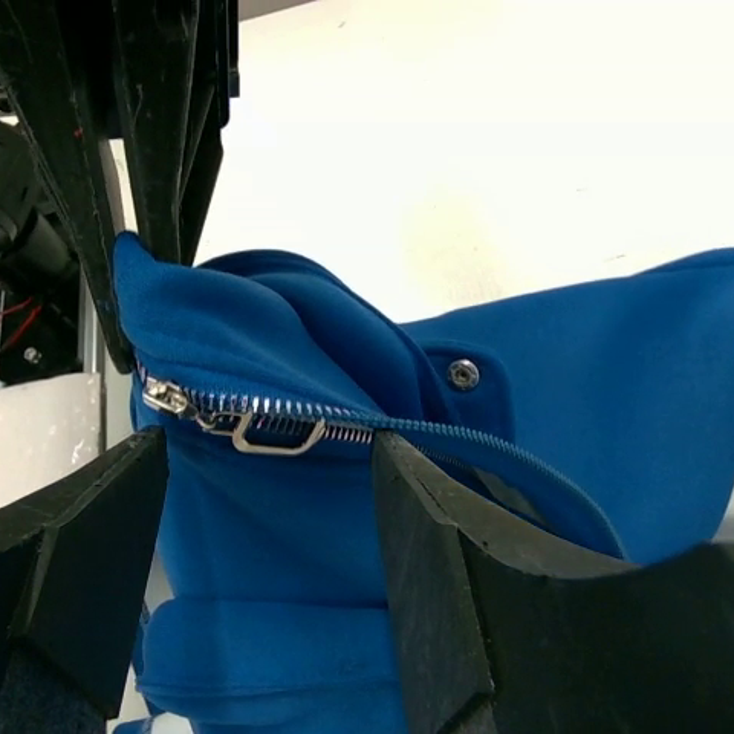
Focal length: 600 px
Seen from the wrist camera, the blue fabric at [624, 381] is offset from the fingertips by 19.8 cm to the right.
The along-axis distance from the fingertips to the blue fabric at [624, 381] works out to 13.3 cm.
